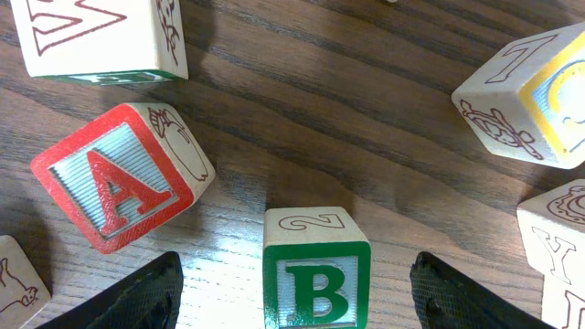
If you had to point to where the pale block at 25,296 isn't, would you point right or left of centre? Right
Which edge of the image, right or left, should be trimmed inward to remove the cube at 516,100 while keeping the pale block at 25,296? Right
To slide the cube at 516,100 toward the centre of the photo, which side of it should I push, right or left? Right
